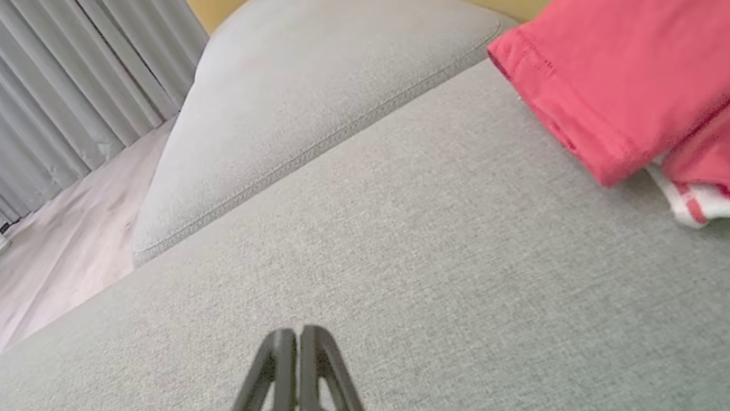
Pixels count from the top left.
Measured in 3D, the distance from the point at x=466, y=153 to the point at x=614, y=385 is 7 inches.
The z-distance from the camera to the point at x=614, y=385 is 7 inches.
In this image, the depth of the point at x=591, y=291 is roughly 8 inches.
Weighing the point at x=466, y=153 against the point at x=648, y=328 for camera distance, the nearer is the point at x=648, y=328.
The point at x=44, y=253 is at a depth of 99 inches.
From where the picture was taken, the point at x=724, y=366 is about 6 inches away.
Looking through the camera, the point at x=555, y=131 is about 11 inches away.
